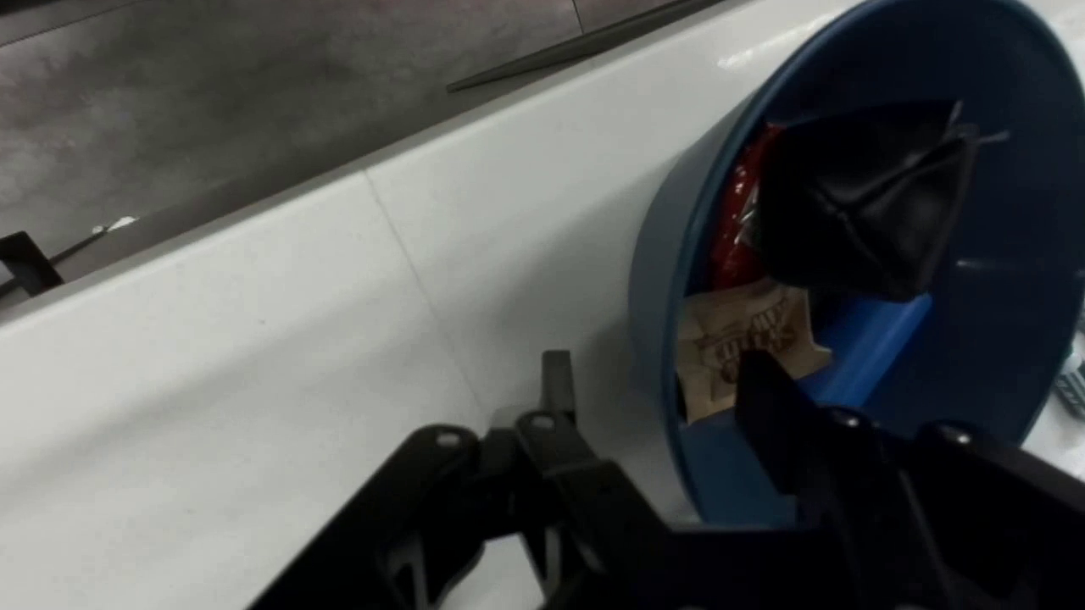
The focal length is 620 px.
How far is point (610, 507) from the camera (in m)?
0.09
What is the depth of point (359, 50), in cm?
91.5
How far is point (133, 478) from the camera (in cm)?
16.2
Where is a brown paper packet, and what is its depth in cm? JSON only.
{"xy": [733, 334], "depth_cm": 21.3}
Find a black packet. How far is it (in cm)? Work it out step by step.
Location: (856, 199)
Edge pixels: (849, 289), (876, 108)
Span in pixels = √((876 − 849)² + (289 − 108)²) = 183 px
Real span ≈ 5.2 cm
Depth = focal length × real span ÷ span in pixels = 620 × 5.2 ÷ 183 = 17.6 cm
